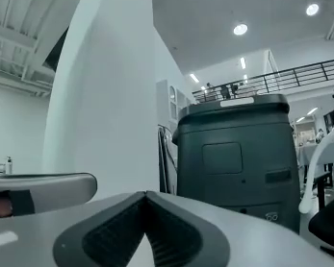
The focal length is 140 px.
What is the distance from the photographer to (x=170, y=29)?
14.312ft

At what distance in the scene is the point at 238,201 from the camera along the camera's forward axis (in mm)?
517

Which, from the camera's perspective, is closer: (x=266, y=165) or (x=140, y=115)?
(x=140, y=115)

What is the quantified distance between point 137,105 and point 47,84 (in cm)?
353.7

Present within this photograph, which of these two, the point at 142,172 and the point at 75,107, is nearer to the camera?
the point at 75,107

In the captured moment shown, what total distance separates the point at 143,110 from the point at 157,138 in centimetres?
9.0

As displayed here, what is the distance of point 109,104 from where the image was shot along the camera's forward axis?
26.5 cm

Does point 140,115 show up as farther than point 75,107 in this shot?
Yes

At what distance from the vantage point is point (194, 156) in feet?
1.992

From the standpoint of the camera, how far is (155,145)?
1.294ft

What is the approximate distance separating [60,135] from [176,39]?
5822 mm

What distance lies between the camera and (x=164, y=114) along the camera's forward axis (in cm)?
199.8

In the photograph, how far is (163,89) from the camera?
6.886 ft

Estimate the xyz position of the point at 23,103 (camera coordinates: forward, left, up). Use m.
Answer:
(2.501, 3.440, 0.672)

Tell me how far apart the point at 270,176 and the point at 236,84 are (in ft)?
19.314

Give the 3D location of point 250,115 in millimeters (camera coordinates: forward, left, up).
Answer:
(554, -342, 68)

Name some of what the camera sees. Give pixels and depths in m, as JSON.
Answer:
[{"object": "dark cabinet", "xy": [235, 156], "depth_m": 0.548}]

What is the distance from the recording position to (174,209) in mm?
88
